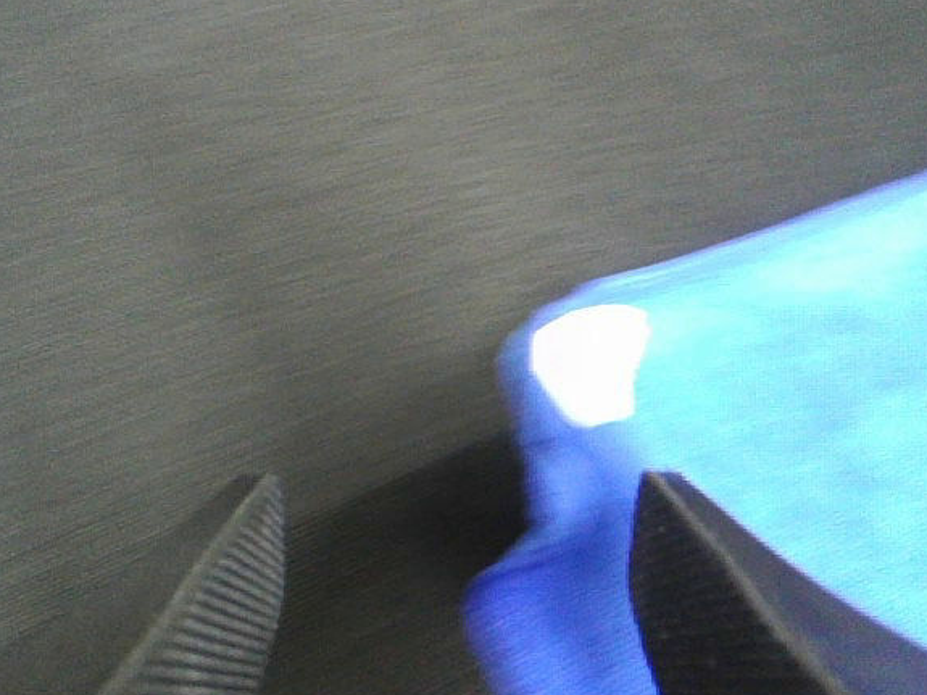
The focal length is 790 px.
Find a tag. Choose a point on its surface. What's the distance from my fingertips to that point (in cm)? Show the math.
Where the fingertips would meet: pixel (455, 530), depth: about 12.1 cm
Tag: pixel (589, 365), depth: about 21.4 cm
Forward = object depth - fingertip depth = 21.4 - 12.1 = 9.3 cm
Right of the fingertips: about 3.6 cm
Down from the fingertips: about -2.0 cm
Straight-line distance = sqrt(forward^2 + right^2 + down^2) = sqrt(9.3^2 + 3.6^2 + (-2.0)^2) = 10.2 cm
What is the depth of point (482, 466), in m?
0.199
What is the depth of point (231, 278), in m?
0.222
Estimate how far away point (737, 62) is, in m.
0.289
